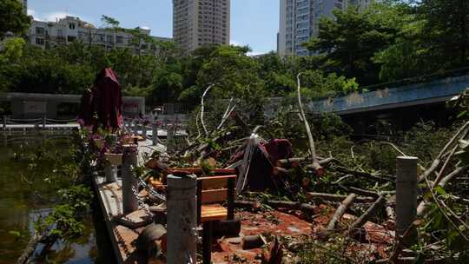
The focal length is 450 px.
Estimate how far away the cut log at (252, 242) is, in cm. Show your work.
Opposite edges: (241, 243), (266, 240)
Actual span ≈ 30.1 cm
Span in the image = √((266 − 241)² + (243 − 240)²) = 25 px
Distance from the camera = focal length × actual span ÷ span in the image = 450 × 30.1 ÷ 25 = 541.8 cm
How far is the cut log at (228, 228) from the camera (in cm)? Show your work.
Opposite edges: (213, 229), (240, 228)
Actual span ≈ 35.1 cm
Span in the image = √((240 − 213)² + (229 − 228)²) = 27 px
Distance from the camera = focal length × actual span ÷ span in the image = 450 × 35.1 ÷ 27 = 585.0 cm
